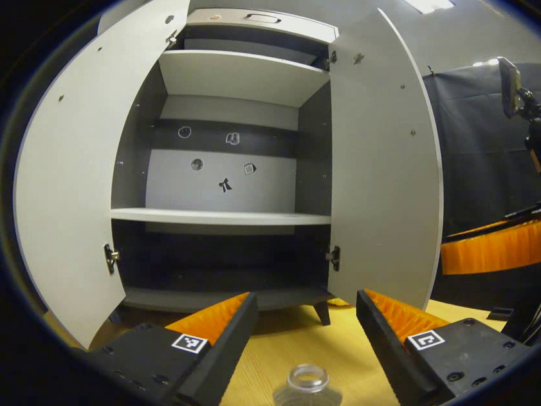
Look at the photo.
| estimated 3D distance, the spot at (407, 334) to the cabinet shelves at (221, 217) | 349 millimeters. |
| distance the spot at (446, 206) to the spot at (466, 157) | 310 millimeters. |
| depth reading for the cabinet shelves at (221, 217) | 375 millimeters. |
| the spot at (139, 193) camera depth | 517 millimeters. |
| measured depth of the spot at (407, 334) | 65 millimeters. |
